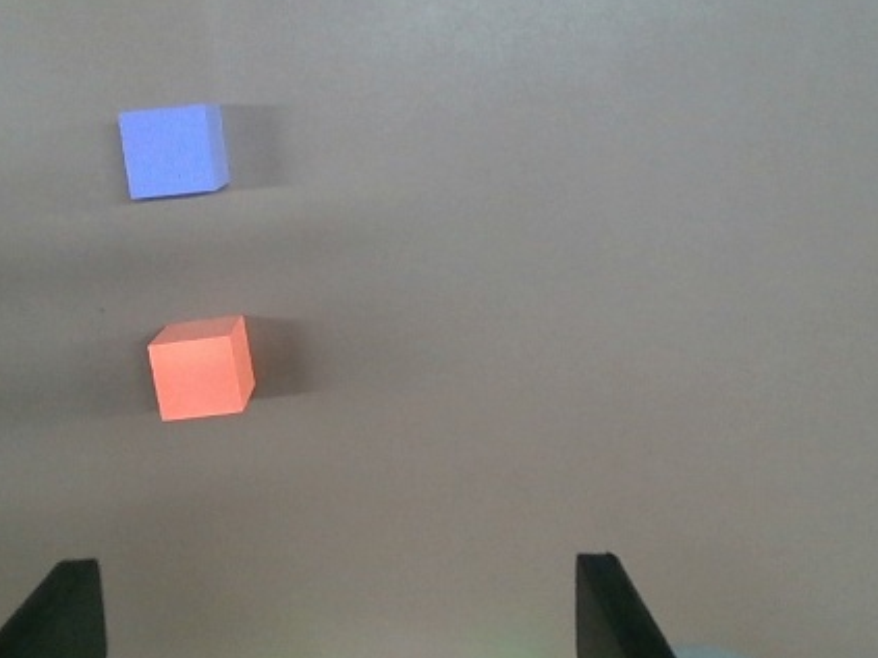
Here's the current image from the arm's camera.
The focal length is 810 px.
- Trimming the image from the bottom edge upward, which of the orange block located at x=202, y=366 or the blue block located at x=173, y=148 stays visible longer?
= the blue block
- To move the blue block located at x=173, y=148 toward the middle of the image, do I slide it left or right?
= right
- If the wrist camera were remounted upside down, on which side of the blue block located at x=173, y=148 would the gripper show up in its photos, right or left?
= left
- Suppose a grasp at the current spot misses the orange block located at x=202, y=366. Seen from the camera, which side of the empty grasp is the orange block located at x=202, y=366 on, left or right?
= left
